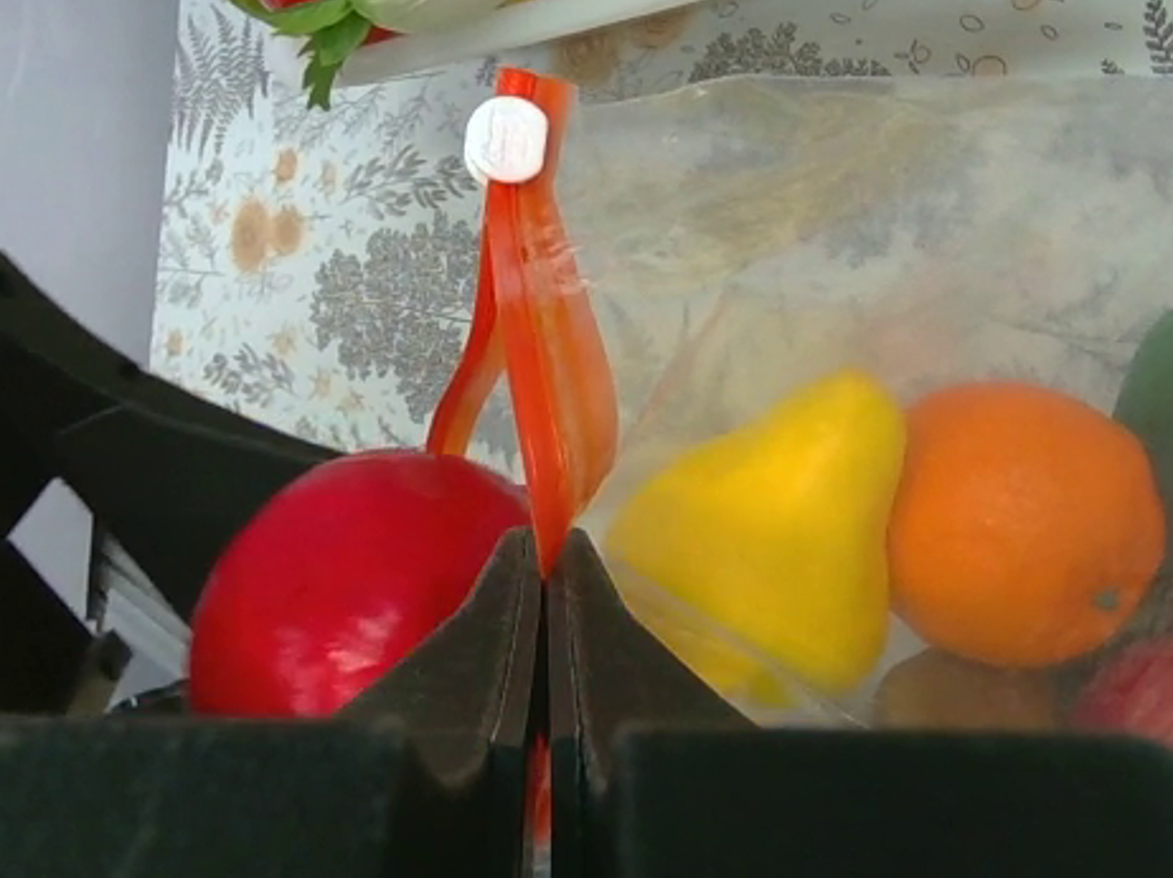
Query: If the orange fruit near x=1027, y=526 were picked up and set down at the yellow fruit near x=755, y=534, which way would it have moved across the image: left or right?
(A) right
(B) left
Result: (B) left
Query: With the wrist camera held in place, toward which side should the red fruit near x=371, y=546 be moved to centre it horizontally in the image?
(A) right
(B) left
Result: (A) right
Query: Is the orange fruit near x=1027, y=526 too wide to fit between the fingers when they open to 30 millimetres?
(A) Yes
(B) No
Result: (A) Yes
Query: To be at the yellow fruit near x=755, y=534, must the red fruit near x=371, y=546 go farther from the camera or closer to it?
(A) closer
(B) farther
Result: (B) farther
